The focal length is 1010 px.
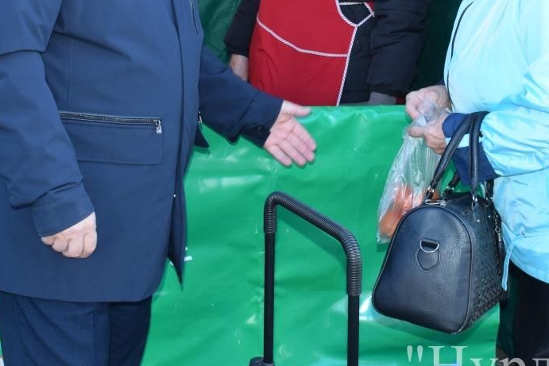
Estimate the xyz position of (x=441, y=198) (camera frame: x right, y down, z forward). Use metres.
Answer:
(0.37, 0.03, 2.22)

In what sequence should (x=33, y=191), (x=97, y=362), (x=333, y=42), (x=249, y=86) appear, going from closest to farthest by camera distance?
(x=33, y=191)
(x=97, y=362)
(x=249, y=86)
(x=333, y=42)

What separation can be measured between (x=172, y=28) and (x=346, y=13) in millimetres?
1445

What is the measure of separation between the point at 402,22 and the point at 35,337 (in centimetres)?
164

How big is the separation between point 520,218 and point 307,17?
135 centimetres

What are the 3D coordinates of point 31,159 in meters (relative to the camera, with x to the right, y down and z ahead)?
(-0.41, -0.04, 1.76)

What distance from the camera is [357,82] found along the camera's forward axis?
3.38m

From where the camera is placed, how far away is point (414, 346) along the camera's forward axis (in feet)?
9.64

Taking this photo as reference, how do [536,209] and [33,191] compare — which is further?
[536,209]

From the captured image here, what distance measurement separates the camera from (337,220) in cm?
278

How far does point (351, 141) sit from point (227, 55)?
2.26m

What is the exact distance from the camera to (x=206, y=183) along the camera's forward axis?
8.75 feet

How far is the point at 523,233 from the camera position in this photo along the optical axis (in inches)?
88.9

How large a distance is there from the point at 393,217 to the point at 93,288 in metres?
0.89

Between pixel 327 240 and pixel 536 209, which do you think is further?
pixel 327 240

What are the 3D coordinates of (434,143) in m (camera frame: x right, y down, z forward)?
(0.37, -0.09, 2.34)

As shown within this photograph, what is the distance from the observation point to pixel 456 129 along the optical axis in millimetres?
2182

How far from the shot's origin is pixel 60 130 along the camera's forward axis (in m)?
1.79

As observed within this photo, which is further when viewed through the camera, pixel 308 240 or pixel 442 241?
pixel 308 240

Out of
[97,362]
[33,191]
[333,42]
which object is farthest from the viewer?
[333,42]

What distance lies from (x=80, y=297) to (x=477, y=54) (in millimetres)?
985

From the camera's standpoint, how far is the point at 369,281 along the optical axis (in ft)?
9.27

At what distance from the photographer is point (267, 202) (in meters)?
1.91
